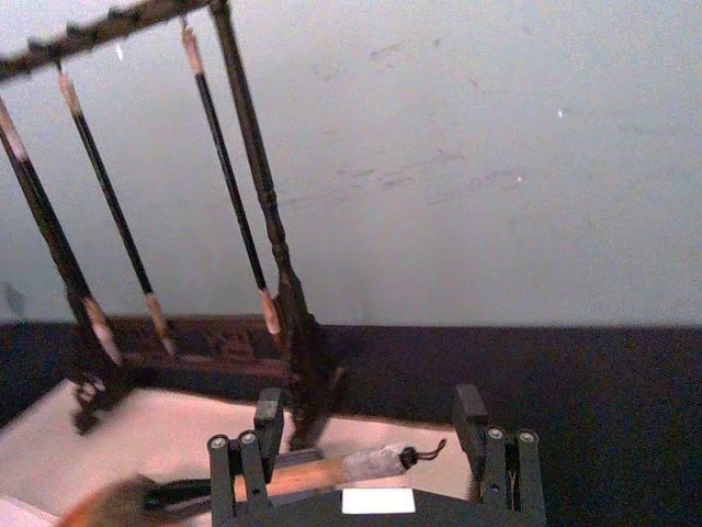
Q1. Compare the depth of the end cap @ (380, 460) and the surface at (331, 294). Which is farther?
A1. The surface at (331, 294)

Q2. Work out how far the surface at (535, 392) is from the camera's viewpoint.
A2. 35.7 centimetres

Q3. What is the direct line distance between the surface at (149, 434) and the end cap @ (380, 460)?
A3. 30.6 centimetres

Q4. The surface at (439, 320) or the surface at (149, 434), which one's closer?
A4. The surface at (149, 434)

Q5. is the surface at (98, 65) nearer to camera compared to the surface at (669, 315)
Yes or no?
A5. No

